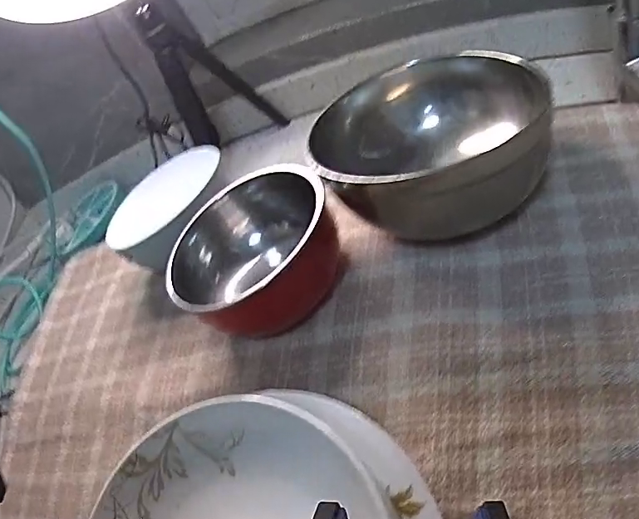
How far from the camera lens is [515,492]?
0.20m

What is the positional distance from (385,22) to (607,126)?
0.26 metres

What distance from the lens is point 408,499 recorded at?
196mm

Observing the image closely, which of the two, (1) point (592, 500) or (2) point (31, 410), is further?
(2) point (31, 410)

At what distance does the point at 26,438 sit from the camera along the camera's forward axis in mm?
404

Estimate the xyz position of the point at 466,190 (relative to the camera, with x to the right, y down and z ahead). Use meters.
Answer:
(0.071, -0.036, 0.247)

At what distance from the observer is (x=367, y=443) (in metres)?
0.22

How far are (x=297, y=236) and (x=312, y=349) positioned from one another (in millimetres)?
79

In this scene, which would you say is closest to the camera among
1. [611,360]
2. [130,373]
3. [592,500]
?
[592,500]

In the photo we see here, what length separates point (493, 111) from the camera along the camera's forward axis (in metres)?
0.31

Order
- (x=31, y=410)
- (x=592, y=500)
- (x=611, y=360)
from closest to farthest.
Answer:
(x=592, y=500) < (x=611, y=360) < (x=31, y=410)

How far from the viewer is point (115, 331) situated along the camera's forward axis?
42.0 cm

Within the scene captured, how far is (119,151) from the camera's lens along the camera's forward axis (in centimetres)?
64.9

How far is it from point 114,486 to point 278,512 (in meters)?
0.10

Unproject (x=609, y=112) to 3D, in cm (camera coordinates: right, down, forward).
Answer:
(20.1, -11.9, 32.2)

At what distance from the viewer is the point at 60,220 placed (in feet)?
2.05

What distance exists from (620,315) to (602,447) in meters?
0.07

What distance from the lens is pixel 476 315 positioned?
26.4cm

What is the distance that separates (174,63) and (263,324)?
31.1 centimetres

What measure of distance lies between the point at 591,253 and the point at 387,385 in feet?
0.45

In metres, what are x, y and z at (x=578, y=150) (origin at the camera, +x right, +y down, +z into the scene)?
(0.168, -0.081, 0.310)

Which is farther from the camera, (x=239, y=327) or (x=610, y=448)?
(x=239, y=327)

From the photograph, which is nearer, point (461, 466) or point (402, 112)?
point (461, 466)
